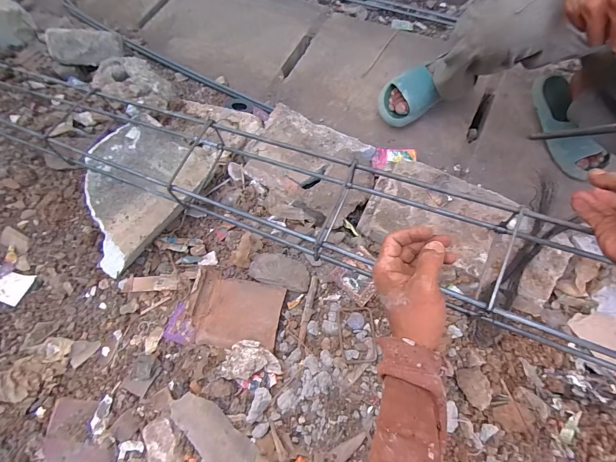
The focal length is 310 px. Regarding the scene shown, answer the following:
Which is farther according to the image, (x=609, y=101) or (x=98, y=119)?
(x=98, y=119)

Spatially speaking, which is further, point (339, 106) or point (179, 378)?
point (339, 106)

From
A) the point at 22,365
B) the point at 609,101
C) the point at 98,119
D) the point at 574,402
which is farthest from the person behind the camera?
the point at 98,119

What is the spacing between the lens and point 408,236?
31.6cm

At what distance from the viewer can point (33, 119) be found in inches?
29.16

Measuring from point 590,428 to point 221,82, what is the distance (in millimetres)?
1175

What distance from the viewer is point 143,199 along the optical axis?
0.605 meters

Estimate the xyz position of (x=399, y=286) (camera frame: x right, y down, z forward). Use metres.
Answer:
(0.088, 0.053, 0.293)

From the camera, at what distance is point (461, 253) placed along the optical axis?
0.603 metres

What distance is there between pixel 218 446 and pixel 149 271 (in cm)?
34.5

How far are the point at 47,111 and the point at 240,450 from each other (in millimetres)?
877

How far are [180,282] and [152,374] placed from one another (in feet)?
0.540

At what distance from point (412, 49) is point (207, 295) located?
1020 mm

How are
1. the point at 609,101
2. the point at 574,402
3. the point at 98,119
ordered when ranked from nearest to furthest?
the point at 574,402
the point at 609,101
the point at 98,119

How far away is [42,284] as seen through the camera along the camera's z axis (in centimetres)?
59.9

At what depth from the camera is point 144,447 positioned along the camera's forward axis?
0.497m

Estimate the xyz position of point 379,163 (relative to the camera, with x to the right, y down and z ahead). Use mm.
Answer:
(187, -177, 800)

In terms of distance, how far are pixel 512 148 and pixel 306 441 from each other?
856 millimetres

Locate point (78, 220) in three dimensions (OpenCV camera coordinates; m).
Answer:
(-0.485, -0.023, 0.644)

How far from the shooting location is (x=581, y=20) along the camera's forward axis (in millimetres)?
356

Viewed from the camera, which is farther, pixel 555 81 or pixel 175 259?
pixel 555 81

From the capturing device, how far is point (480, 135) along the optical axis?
85.9cm

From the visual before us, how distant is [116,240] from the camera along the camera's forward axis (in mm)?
563
